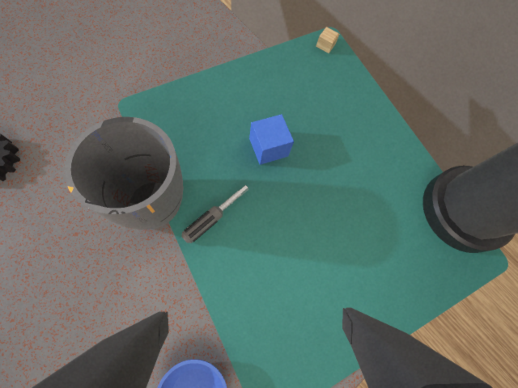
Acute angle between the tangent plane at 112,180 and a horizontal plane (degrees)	81 deg
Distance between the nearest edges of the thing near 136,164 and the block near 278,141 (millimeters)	80 mm
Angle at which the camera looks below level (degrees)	70 deg
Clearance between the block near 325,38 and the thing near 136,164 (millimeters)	241 mm
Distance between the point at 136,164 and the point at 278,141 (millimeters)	133 mm
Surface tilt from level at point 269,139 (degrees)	0 deg
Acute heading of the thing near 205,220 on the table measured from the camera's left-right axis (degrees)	43 deg
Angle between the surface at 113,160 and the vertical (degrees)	6 deg
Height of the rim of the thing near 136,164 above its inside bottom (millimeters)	90 mm
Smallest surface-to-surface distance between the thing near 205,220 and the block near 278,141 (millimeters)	30 mm
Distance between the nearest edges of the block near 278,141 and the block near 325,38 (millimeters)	131 mm
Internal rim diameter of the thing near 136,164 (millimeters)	66 mm
